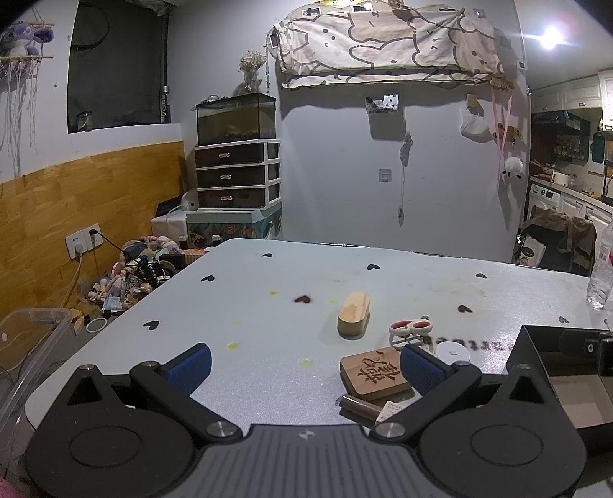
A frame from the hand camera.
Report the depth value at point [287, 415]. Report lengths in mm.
~286 millimetres.

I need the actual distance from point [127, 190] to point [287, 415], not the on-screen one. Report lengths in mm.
~1152 millimetres.

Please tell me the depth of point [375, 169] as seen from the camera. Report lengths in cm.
~113 centimetres.

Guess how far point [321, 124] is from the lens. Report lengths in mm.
~1101 millimetres.

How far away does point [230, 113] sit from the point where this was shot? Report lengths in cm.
~99 centimetres.

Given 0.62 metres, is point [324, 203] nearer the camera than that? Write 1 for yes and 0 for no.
0

